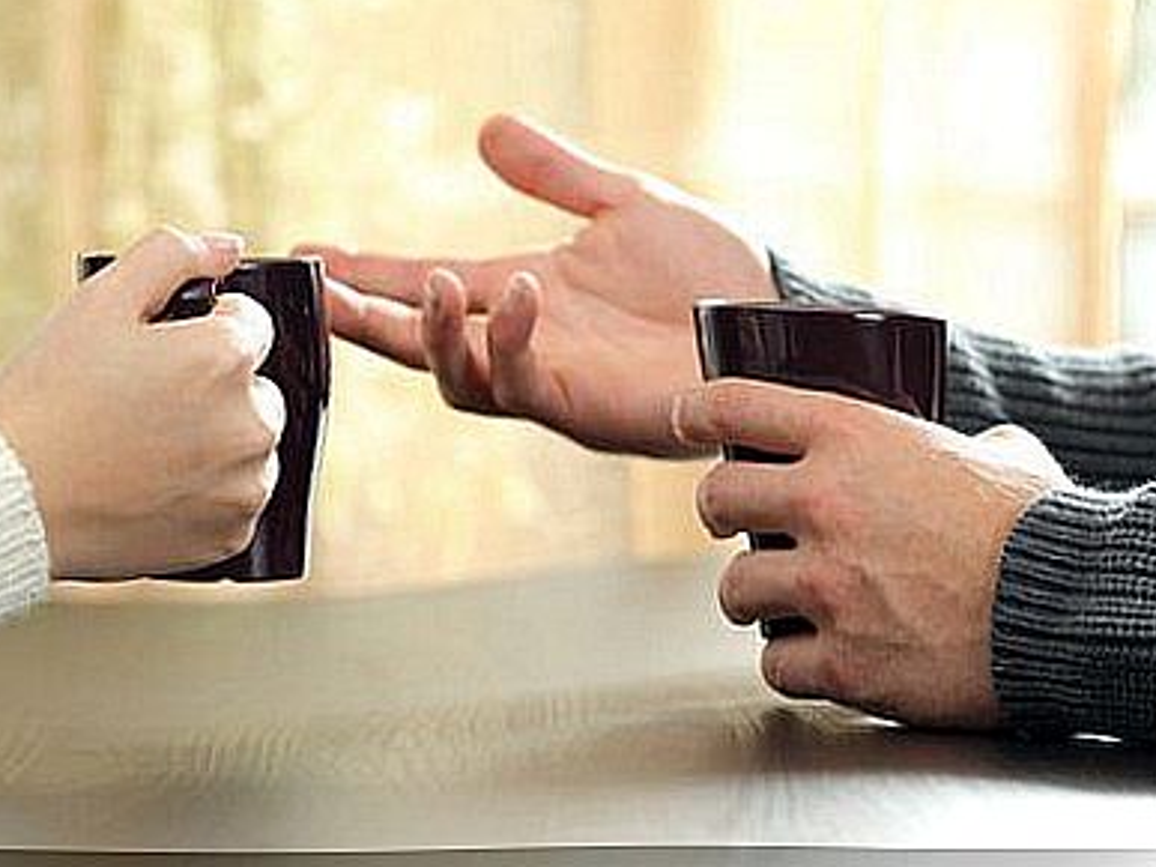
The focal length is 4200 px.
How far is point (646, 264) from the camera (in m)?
2.007
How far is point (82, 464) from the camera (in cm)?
137.0
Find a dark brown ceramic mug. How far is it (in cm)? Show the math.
Location: (822, 366)
Edge pixels: (706, 378), (945, 351)
Apparent size = sqrt((945 - 706)^2 + (378 - 351)^2) = 241 px
Actual size ≈ 8.5 cm
Distance from the camera = focal length * actual size / apparent size = 4200 * 8.5 / 241 = 148.1 cm
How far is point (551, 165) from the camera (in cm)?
206.3
